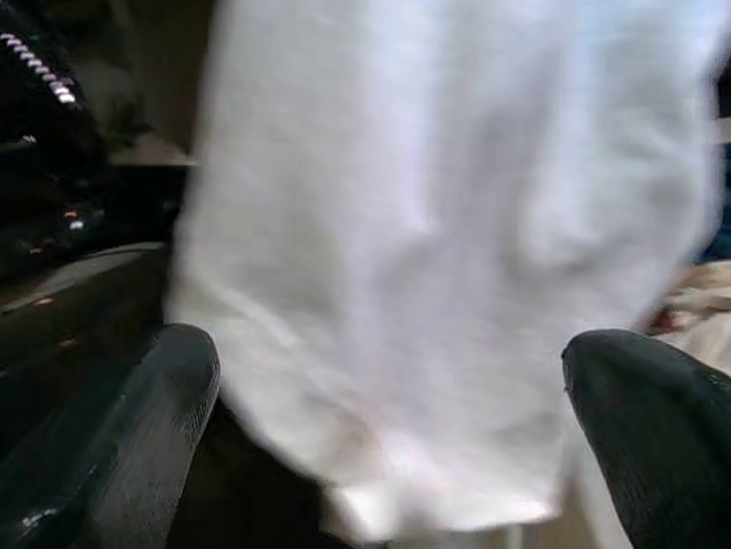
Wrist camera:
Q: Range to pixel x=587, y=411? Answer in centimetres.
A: 9.7 cm.
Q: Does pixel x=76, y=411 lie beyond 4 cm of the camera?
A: Yes.
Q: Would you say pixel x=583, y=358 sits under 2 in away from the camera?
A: No.
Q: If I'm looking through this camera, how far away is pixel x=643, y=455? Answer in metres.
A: 0.080 m.
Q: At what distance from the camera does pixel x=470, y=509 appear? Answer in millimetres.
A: 187 mm.
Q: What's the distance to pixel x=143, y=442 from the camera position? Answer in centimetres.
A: 6.9 cm.
